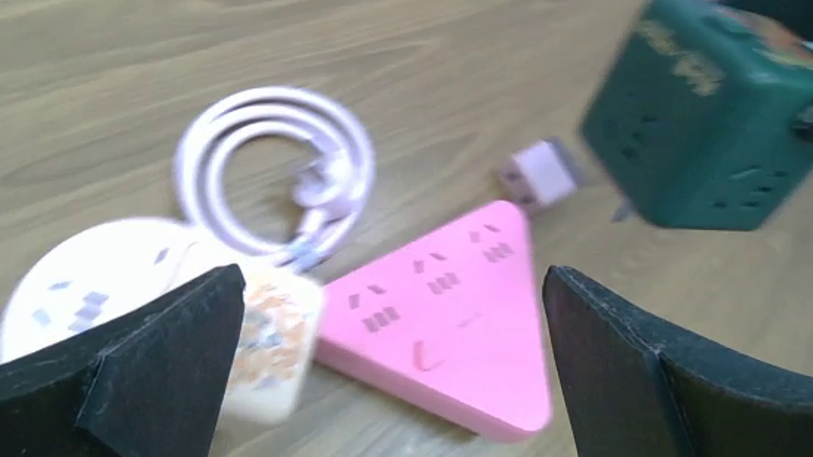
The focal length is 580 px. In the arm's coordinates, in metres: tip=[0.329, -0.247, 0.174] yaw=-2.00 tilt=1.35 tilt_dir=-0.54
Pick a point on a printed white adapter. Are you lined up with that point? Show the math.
Printed white adapter: at (274, 332)
Spot straight below the gripper: (314, 338)
Offset right in the image ≈ -0.016 m
Offset up in the image ≈ 0.001 m
Image right, in the arm's axes = (cos(yaw), sin(yaw)) = (cos(-2.00), sin(-2.00)) = (-0.416, -0.909)
Image up, in the arm's axes = (-sin(yaw), cos(yaw)) = (0.909, -0.416)
Move = offset right * image right + offset up * image up = -0.016 * (-0.416, -0.909) + 0.001 * (0.909, -0.416) = (0.008, 0.014) m
Goal = tip + move = (0.329, -0.247) + (0.008, 0.014) = (0.337, -0.233) m
Length of the move = sqrt(0.008^2 + 0.014^2) = 0.016 m
Lined up (within 0.02 m)? 0.016 < 0.02, so yes
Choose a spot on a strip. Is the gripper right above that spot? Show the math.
Strip: at (277, 103)
Spot straight below the gripper: (314, 338)
Offset right in the image ≈ -0.011 m
Offset up in the image ≈ 0.151 m
Image right, in the arm's axes = (cos(yaw), sin(yaw)) = (cos(-2.00), sin(-2.00)) = (-0.416, -0.909)
Image up, in the arm's axes = (-sin(yaw), cos(yaw)) = (0.909, -0.416)
Move = offset right * image right + offset up * image up = -0.011 * (-0.416, -0.909) + 0.151 * (0.909, -0.416) = (0.142, -0.053) m
Goal = tip + move = (0.329, -0.247) + (0.142, -0.053) = (0.471, -0.300) m
Length of the move = sqrt(0.142^2 + (-0.053)^2) = 0.152 m
Lined up (within 0.02 m)? 0.152 >= 0.02, so no
